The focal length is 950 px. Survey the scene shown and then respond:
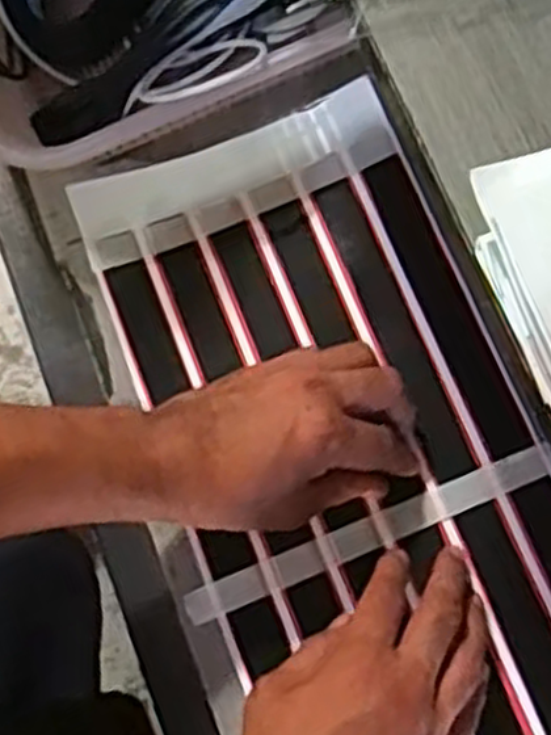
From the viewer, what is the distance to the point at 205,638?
0.564m

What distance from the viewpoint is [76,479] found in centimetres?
44.6

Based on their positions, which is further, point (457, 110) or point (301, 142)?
point (301, 142)

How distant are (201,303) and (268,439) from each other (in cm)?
15.2

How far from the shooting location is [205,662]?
561mm

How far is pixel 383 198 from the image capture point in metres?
0.594

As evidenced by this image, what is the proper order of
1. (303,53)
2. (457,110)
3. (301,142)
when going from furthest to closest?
(301,142) → (303,53) → (457,110)

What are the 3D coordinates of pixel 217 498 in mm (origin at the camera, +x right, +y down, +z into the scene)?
(-28, 64, 482)

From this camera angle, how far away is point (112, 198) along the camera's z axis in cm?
60.0

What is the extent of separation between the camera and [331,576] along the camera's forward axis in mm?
552

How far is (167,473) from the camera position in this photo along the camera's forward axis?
18.63 inches

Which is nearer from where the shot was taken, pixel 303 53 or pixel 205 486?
pixel 205 486

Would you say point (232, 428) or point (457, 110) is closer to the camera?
point (457, 110)

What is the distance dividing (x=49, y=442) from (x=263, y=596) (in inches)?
7.10

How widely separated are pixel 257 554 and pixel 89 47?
0.341 m

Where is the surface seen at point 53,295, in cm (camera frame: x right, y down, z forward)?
(-14.2, -4.7, 62.7)

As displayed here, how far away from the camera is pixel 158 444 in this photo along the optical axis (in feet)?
1.559

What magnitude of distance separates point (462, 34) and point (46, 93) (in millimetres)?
393

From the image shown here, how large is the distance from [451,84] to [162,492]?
0.849ft

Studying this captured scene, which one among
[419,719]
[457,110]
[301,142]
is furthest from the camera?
[301,142]

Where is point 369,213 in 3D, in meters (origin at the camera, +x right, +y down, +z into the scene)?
(0.060, -0.099, 0.597)

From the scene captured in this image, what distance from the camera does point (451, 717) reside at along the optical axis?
1.554ft

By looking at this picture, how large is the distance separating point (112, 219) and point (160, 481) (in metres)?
0.198
